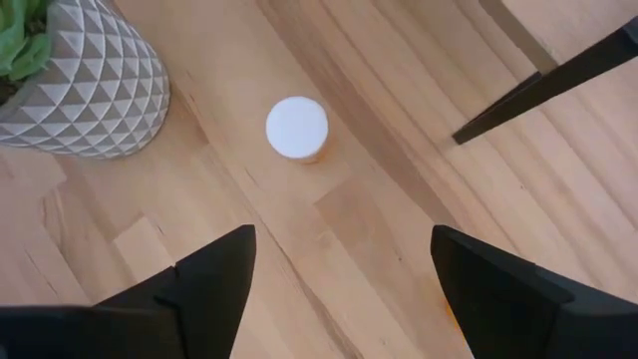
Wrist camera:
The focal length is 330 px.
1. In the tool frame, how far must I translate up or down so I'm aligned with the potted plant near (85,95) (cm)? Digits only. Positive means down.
-3.4
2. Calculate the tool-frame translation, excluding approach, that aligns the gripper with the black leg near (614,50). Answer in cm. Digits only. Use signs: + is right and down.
9.3, -5.9
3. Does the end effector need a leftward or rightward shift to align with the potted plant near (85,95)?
left
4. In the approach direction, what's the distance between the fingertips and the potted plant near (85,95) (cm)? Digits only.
12.9
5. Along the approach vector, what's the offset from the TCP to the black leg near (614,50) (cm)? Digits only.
2.5
